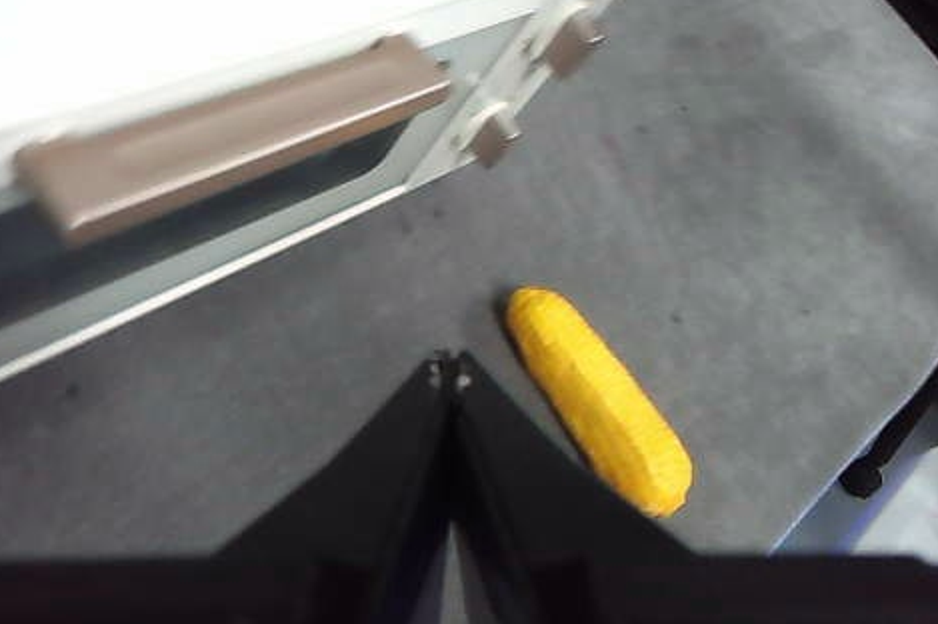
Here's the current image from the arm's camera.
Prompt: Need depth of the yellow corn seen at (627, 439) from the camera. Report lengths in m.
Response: About 0.451 meters

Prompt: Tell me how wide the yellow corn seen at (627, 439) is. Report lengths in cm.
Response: About 4.2 centimeters

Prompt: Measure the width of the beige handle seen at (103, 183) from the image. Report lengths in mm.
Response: About 26 millimeters

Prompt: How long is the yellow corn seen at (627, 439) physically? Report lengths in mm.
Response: About 135 millimeters

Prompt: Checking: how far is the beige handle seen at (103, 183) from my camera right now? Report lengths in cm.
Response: About 23.0 centimeters

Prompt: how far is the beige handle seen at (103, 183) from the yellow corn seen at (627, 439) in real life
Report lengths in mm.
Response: About 308 millimeters

